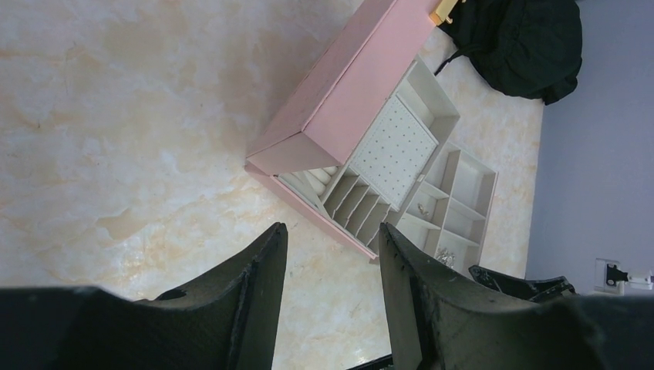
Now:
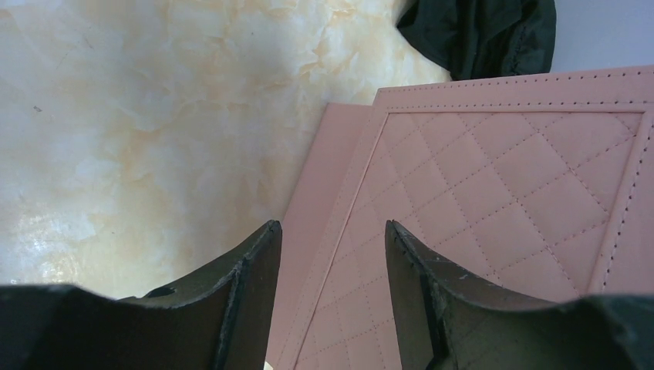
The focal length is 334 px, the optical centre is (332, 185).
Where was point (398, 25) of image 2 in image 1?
out of view
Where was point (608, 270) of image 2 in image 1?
out of view
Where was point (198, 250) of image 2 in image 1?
[201, 70]
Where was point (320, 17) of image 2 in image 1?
out of view
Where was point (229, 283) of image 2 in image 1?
on the gripper
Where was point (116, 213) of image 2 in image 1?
[154, 15]
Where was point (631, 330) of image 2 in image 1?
on the gripper
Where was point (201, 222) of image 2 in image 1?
[207, 51]
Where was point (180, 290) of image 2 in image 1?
on the gripper
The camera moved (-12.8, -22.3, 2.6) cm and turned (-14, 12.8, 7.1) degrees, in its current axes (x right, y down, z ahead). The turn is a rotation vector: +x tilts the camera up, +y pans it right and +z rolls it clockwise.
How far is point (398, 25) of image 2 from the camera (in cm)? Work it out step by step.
Same point in image 1: out of view, so can't triangulate
Depth by eye ≈ 35.5 cm
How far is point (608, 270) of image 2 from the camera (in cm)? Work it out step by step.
Same point in image 1: out of view, so can't triangulate
Depth by eye ≈ 12.8 cm
